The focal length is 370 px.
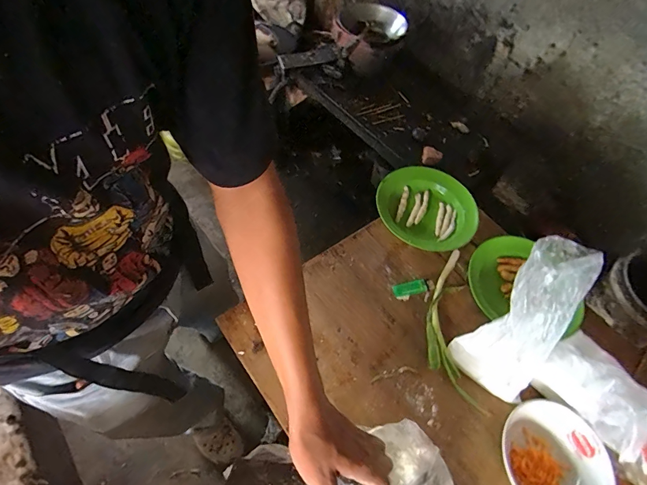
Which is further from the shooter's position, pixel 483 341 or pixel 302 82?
pixel 302 82

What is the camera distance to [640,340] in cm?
123.6

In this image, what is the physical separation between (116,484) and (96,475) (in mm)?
65

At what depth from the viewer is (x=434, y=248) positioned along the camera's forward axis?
735mm

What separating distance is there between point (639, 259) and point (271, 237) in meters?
1.53

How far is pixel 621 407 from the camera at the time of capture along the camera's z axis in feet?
1.68

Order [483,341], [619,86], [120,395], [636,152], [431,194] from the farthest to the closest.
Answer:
[636,152], [619,86], [431,194], [483,341], [120,395]

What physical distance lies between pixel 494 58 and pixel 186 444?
1.83 m

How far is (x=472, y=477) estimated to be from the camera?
0.54m

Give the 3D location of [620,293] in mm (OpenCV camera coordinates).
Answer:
(1032, 178, 1271)

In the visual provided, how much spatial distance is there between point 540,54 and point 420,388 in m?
1.38

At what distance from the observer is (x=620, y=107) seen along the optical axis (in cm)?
126.2

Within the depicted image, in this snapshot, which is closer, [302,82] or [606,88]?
[606,88]

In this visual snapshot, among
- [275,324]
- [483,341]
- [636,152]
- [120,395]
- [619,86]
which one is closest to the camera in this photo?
[275,324]

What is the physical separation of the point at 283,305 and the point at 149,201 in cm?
17.0

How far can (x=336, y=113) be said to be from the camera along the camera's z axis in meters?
1.45

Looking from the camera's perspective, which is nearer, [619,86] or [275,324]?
[275,324]

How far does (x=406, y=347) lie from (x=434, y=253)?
0.20m

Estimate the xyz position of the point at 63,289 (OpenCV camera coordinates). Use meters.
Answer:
(-0.196, 0.035, 0.275)

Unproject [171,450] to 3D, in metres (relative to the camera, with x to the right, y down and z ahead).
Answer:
(-0.491, 0.672, 1.181)

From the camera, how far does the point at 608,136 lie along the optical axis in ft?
4.52

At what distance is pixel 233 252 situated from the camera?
16.35 inches

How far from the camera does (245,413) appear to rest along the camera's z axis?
1237 millimetres
